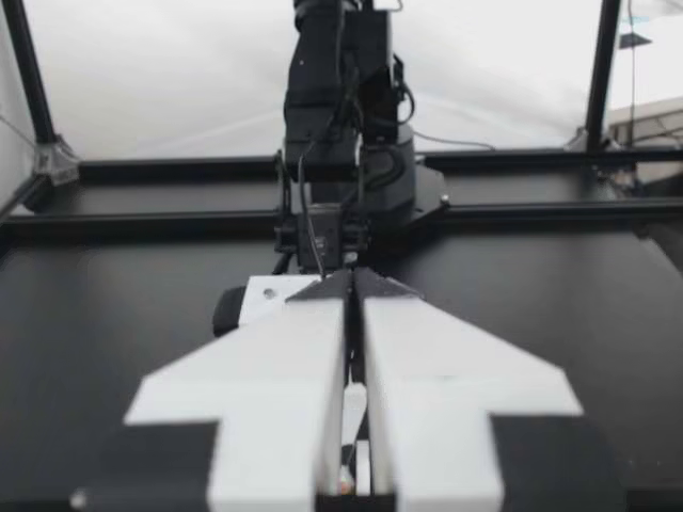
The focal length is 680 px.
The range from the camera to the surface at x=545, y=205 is 77 cm.
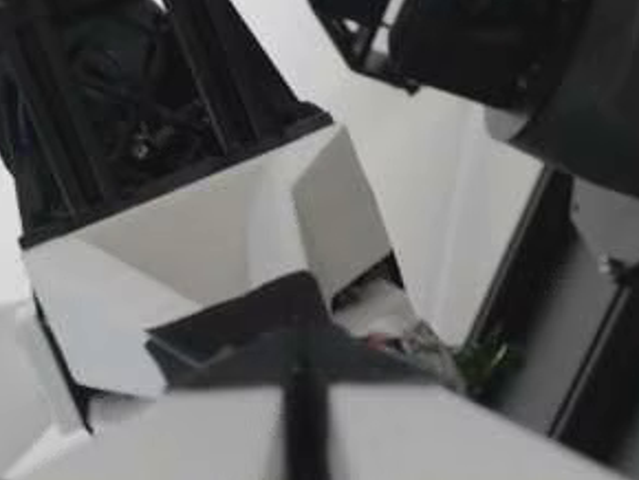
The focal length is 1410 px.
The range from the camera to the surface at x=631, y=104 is 60 cm.
